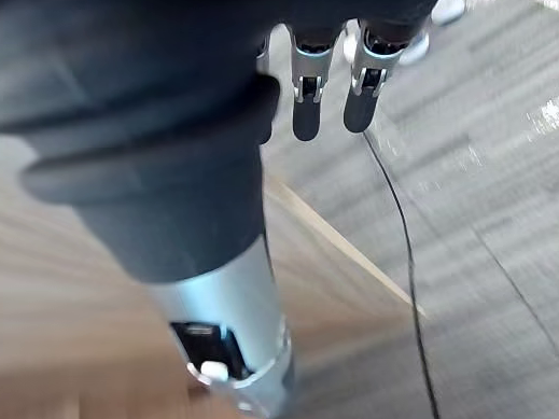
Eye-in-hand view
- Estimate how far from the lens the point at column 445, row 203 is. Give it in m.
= 0.731
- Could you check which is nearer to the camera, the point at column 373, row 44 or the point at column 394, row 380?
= point at column 373, row 44
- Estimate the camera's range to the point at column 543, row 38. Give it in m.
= 0.759
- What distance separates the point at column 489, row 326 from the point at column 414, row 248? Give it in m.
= 0.198
